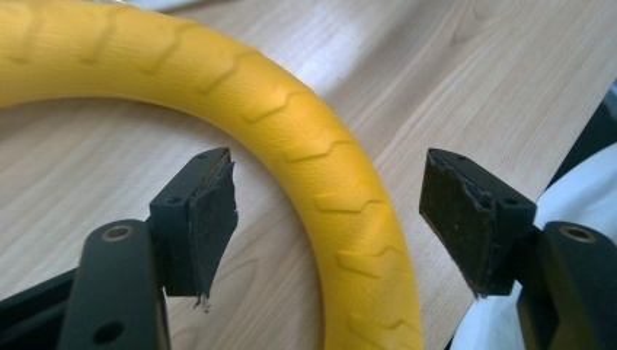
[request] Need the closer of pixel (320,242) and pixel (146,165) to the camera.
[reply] pixel (320,242)
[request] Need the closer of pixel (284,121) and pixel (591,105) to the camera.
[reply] pixel (284,121)
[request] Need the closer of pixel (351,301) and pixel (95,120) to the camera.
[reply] pixel (351,301)
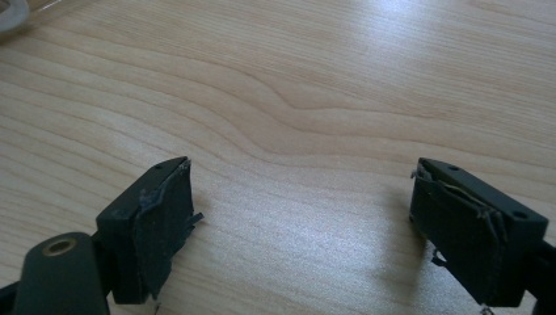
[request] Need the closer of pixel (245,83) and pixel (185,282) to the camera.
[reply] pixel (185,282)
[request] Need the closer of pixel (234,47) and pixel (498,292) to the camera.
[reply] pixel (498,292)
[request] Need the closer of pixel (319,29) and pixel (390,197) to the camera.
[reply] pixel (390,197)
